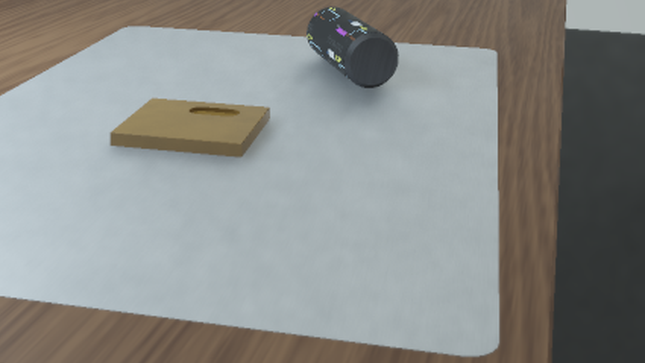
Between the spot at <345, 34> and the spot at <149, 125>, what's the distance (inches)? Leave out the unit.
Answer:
10
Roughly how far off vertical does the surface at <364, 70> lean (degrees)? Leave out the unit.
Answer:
0
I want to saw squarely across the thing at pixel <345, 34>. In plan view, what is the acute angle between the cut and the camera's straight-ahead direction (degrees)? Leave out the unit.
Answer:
73
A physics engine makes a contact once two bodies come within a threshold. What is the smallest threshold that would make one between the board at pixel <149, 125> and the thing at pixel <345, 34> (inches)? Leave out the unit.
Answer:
5
